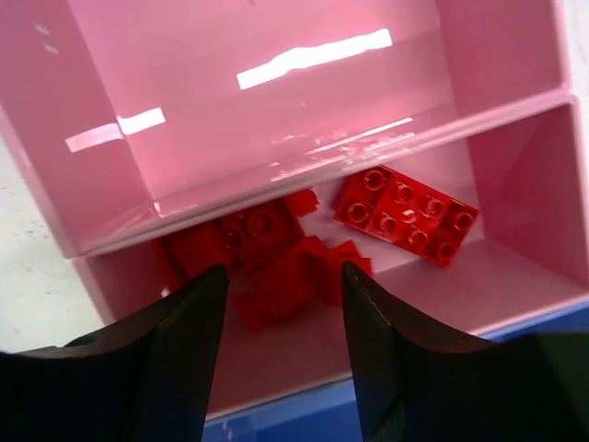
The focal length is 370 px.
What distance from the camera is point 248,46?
16.6 centimetres

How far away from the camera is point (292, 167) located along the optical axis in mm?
168

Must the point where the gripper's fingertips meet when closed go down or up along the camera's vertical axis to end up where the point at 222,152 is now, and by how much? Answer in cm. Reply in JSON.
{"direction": "up", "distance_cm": 5.4}

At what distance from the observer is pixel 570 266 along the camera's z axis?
13.6 centimetres

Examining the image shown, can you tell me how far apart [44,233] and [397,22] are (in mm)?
202

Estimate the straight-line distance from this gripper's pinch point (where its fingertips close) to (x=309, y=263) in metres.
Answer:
0.021

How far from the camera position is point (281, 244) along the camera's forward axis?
0.550 ft

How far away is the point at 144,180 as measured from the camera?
0.178m

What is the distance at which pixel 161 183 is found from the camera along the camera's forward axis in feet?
0.587

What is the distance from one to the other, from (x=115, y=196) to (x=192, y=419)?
0.297 ft

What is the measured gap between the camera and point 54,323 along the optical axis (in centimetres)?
19.6

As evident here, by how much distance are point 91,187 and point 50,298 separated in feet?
0.329

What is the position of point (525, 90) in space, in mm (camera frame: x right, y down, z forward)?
(80, -47, 126)

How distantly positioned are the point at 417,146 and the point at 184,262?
10.7cm

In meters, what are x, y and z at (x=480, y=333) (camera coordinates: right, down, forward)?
(0.068, 0.041, 0.133)

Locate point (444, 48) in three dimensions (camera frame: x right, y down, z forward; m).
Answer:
(0.071, -0.084, 0.172)

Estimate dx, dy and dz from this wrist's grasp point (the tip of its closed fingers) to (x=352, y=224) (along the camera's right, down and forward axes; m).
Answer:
(0.031, -0.019, 0.020)

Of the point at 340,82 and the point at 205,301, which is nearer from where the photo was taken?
the point at 205,301

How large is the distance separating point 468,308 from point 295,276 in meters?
0.073

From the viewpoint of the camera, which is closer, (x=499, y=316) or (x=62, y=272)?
(x=499, y=316)

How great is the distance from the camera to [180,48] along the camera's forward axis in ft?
0.540

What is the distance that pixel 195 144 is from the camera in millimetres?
175

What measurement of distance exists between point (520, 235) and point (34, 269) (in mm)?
239

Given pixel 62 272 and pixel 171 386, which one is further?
pixel 62 272

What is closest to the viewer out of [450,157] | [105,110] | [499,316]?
[499,316]

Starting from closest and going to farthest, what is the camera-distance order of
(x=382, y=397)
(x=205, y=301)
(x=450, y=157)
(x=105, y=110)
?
1. (x=382, y=397)
2. (x=205, y=301)
3. (x=105, y=110)
4. (x=450, y=157)

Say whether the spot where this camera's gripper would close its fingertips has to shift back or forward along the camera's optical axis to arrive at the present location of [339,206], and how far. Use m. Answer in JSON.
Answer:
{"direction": "forward", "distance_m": 0.019}
